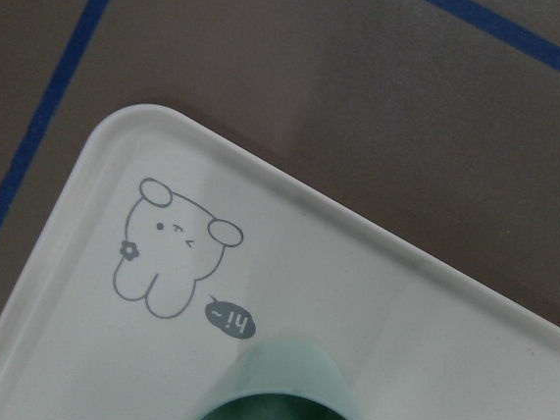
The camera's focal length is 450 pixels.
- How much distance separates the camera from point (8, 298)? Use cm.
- 24.5 cm
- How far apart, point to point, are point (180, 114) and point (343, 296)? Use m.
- 0.123 m
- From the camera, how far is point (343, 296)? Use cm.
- 23.1 cm
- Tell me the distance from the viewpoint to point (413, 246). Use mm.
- 224 mm
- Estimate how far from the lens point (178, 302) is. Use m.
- 0.236 m
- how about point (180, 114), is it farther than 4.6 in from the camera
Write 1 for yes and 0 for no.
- 1
